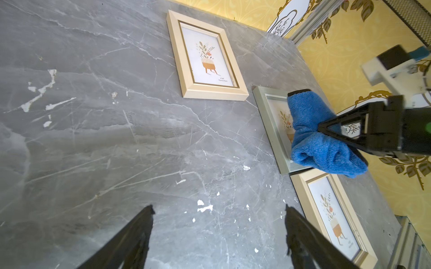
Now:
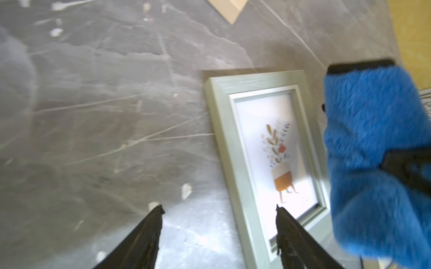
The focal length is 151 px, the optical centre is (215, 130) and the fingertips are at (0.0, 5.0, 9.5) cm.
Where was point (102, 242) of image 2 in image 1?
out of view
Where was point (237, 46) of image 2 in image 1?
[184, 107]
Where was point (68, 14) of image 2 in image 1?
[56, 110]
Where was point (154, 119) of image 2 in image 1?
[121, 171]
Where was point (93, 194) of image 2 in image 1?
[69, 239]
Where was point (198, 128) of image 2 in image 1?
[157, 172]
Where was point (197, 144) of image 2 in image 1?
[157, 184]
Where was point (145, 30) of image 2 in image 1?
[113, 110]
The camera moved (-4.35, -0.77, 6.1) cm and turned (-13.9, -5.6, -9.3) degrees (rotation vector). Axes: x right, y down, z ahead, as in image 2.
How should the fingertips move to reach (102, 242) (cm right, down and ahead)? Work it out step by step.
In image 1: out of view, so can't triangulate
Estimated depth ~ 11.1 cm
Right of the camera ~ -8.4 cm
Down from the camera ~ 7.7 cm
From the fingertips = (right, down, depth) - fingertips = (-8.4, 7.7, 11.1) - (0.0, 5.0, 9.5) = (-8.4, 2.7, 1.6) cm
Would the fingertips close on that exact spot? no
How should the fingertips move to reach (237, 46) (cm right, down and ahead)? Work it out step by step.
In image 1: (184, 107)
Lens distortion: small
With the camera's turn undone = (184, 107) rotated by (13.9, 5.6, 9.3) degrees = (205, 64)
Shift in x = 205 - 237 = -32 px
Pixels from centre = 205 - 215 = -10 px
Depth = (focal length * move right - pixels from centre * move ahead) / shift = (151 * (-4.35) - (-10) * 6.1) / (-32) = (-656.85 - (-61)) / (-32) = -595.85 / (-32) = 18.6 cm
Right of the camera ~ 2.7 cm
Down from the camera ~ -9.7 cm
From the fingertips = (right, down, depth) - fingertips = (2.7, -9.7, 18.6) - (0.0, 5.0, 9.5) = (2.7, -14.7, 9.1) cm
Would the fingertips close on that exact spot? no
